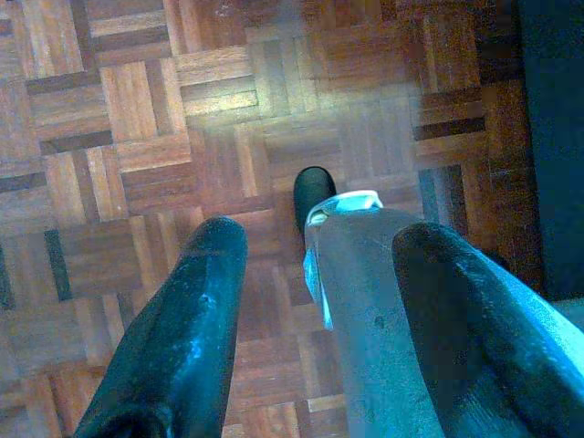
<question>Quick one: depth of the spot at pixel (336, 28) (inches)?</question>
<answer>About 23.4 in.</answer>
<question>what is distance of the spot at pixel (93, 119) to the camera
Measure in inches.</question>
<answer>About 23.9 in.</answer>
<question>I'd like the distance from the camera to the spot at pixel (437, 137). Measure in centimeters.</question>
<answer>About 61.4 cm.</answer>
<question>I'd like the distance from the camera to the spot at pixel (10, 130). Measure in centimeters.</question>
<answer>About 60.7 cm.</answer>
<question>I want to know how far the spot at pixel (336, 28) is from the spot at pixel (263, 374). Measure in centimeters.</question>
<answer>About 60.0 cm.</answer>
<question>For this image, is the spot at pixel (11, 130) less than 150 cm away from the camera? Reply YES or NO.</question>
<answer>YES.</answer>
